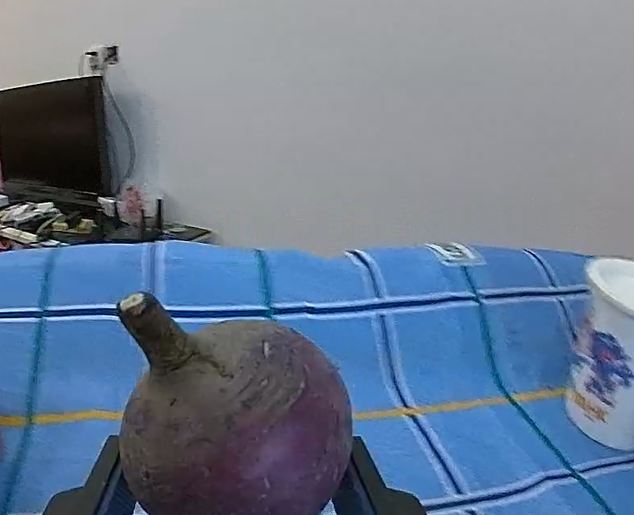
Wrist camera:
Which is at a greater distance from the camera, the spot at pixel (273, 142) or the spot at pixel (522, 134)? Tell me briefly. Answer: The spot at pixel (273, 142) is deeper.
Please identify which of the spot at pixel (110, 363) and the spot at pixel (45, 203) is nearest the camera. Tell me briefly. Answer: Should be the spot at pixel (110, 363).
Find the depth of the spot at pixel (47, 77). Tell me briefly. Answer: Maybe 1.83 m.
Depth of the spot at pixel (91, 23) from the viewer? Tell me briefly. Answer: About 1.63 m.
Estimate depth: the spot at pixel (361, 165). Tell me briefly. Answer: I'd estimate 1.35 m.
